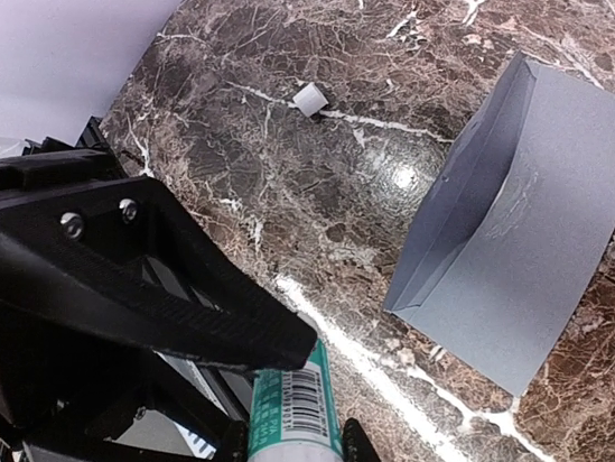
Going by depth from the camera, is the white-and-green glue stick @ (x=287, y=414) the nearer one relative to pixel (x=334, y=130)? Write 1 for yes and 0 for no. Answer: 1
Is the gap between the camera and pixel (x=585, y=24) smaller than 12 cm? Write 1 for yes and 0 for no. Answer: 0
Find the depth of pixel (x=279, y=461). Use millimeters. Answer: 70
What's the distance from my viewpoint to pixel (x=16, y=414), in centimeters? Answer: 8.3
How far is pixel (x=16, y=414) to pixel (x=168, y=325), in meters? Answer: 0.068
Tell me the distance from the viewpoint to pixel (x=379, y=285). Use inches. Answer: 10.9
